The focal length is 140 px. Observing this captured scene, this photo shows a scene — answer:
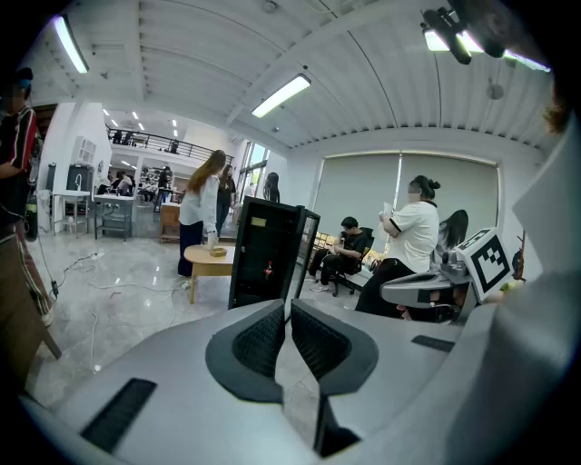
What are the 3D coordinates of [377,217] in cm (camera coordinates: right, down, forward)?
(156.0, -28.2, 218.7)

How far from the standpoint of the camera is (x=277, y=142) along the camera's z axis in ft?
10.505

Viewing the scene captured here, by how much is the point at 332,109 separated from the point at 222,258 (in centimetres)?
272.2

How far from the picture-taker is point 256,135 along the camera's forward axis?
9.315ft

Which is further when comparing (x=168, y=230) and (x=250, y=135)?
(x=250, y=135)

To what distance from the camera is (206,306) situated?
111.3 cm

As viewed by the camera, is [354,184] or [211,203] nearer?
[211,203]

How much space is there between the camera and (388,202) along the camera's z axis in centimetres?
205.0

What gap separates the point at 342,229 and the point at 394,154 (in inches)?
68.63

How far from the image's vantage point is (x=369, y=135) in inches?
80.18

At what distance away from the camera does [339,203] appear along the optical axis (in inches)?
105.87

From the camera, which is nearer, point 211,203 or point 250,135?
point 211,203

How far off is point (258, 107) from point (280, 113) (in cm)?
66.3

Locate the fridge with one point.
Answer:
[266, 253]

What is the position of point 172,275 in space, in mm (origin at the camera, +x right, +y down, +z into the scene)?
(-1434, 523, 1351)

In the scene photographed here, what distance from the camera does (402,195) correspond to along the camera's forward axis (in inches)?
74.55

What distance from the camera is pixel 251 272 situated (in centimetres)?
109.4

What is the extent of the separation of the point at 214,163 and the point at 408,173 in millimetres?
2900
